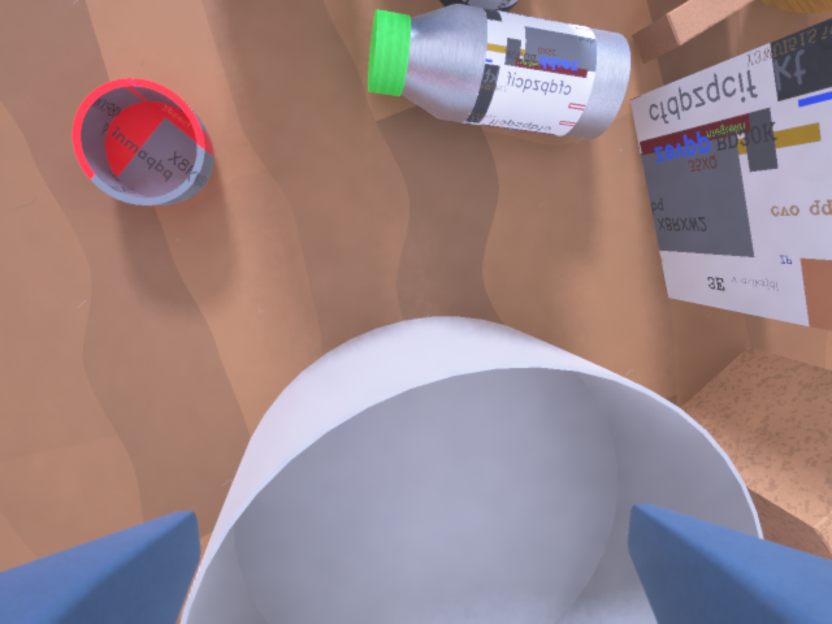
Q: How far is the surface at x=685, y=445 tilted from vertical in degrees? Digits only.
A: 1
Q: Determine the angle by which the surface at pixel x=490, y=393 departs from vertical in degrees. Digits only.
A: 90
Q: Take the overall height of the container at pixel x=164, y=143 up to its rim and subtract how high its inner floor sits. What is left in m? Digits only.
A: 0.020
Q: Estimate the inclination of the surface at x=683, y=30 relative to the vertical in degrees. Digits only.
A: 88
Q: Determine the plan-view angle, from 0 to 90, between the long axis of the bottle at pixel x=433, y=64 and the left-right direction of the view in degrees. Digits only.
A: 5
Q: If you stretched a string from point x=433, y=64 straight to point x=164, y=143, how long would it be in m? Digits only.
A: 0.115
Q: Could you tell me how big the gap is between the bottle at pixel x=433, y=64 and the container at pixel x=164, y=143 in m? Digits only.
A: 0.068
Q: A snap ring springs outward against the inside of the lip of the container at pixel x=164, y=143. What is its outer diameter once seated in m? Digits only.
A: 0.041
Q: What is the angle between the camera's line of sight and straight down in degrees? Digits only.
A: 14
